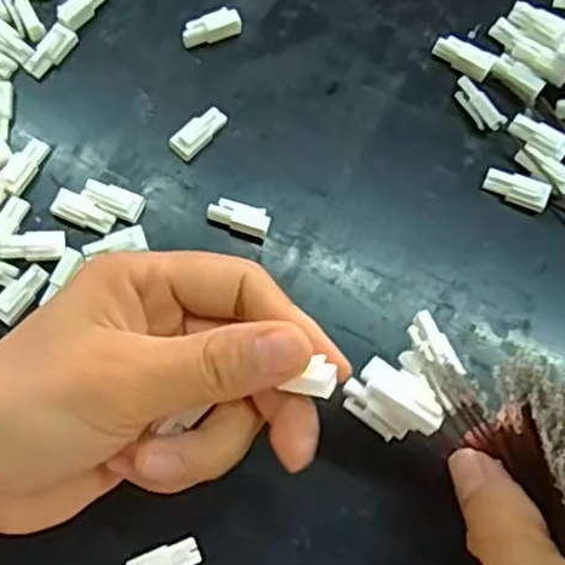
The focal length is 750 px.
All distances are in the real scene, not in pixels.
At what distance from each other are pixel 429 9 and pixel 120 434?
236 millimetres

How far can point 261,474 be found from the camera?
277 mm

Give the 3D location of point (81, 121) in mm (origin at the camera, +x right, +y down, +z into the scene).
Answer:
(-85, -68, 309)

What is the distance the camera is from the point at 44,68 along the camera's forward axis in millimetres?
311

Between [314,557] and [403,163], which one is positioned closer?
[314,557]

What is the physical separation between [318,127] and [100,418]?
0.540 feet

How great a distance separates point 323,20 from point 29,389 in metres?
0.213

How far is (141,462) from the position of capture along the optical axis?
8.46 inches

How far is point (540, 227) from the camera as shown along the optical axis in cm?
31.3

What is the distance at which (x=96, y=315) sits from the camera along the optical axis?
0.709 feet

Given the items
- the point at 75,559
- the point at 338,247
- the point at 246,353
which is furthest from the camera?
the point at 338,247

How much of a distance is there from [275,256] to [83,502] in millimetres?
119

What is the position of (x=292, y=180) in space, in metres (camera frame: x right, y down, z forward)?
(0.004, -0.043, 0.310)

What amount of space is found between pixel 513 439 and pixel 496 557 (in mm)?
34

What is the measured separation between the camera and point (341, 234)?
1.001 feet

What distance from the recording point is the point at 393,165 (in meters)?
0.316

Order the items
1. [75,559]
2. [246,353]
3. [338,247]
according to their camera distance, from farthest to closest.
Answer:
[338,247] > [75,559] > [246,353]

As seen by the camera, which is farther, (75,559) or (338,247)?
(338,247)

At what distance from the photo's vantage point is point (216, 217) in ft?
0.970

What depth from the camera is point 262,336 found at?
0.696 ft

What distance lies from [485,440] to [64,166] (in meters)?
0.191

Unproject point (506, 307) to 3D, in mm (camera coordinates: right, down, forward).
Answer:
(87, 9, 304)
